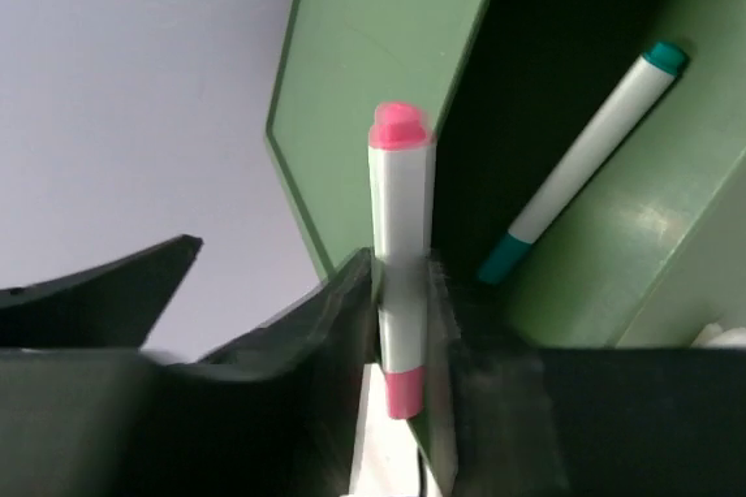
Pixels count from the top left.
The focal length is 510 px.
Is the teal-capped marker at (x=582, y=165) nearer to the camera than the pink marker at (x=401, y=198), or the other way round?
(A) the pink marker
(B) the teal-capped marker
A
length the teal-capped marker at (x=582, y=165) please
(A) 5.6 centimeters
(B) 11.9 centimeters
B
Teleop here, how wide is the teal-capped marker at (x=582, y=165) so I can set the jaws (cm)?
1.3 centimeters
